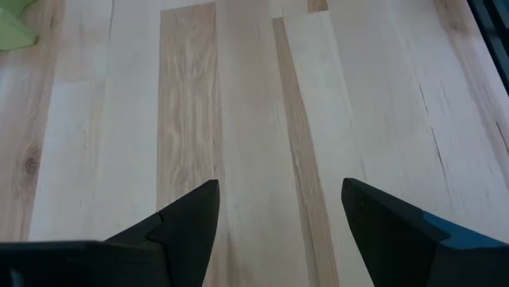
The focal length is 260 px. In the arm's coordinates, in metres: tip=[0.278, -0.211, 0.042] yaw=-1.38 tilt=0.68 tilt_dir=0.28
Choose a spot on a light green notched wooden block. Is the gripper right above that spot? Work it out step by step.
Light green notched wooden block: pixel (18, 37)
Spot straight below the gripper: (279, 204)
Offset right in the picture ~ -0.207 m
Offset up in the picture ~ 0.133 m
Picture right, in the arm's axes = (cos(yaw), sin(yaw)) = (cos(-1.38), sin(-1.38)) = (0.190, -0.982)
Picture up, in the arm's axes = (-sin(yaw), cos(yaw)) = (0.982, 0.190)
Move = offset right * picture right + offset up * picture up = -0.207 * (0.190, -0.982) + 0.133 * (0.982, 0.190) = (0.091, 0.229) m
Goal = tip + move = (0.278, -0.211) + (0.091, 0.229) = (0.369, 0.018) m
Length of the move = sqrt(0.091**2 + 0.229**2) = 0.246 m
Lined up (within 0.02 m)? 0.246 >= 0.02, so no
